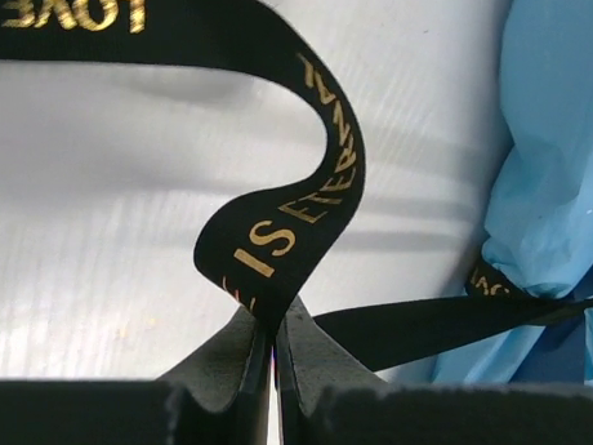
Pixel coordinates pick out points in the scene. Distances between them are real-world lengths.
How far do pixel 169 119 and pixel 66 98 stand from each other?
0.099 ft

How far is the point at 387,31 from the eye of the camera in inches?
6.89

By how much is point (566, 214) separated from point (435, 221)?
57 millimetres

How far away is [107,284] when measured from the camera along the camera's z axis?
175mm

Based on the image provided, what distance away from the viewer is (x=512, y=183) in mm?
220

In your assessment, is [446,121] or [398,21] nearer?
[398,21]

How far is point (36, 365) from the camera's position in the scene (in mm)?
179

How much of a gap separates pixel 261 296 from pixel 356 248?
0.371 ft

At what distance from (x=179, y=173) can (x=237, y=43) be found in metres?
0.046

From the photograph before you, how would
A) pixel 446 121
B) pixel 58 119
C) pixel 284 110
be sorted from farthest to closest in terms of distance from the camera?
1. pixel 446 121
2. pixel 284 110
3. pixel 58 119

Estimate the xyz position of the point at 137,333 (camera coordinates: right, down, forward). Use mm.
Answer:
(-63, 43, 192)

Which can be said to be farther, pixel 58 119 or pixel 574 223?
pixel 574 223

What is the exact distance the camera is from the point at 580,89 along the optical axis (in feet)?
0.561

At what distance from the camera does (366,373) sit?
0.269 ft

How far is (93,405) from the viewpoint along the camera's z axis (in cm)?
3.1

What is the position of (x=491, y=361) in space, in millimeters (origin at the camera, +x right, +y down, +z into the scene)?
(94, 68, 246)

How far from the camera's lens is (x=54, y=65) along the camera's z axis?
0.133 meters

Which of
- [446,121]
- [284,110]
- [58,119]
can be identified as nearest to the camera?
[58,119]

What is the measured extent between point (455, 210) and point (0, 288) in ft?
0.625

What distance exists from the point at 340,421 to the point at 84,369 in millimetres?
186

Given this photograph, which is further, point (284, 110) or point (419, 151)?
point (419, 151)

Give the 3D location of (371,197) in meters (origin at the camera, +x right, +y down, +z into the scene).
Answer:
(0.030, -0.010, 0.210)

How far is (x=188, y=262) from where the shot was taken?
0.185 metres
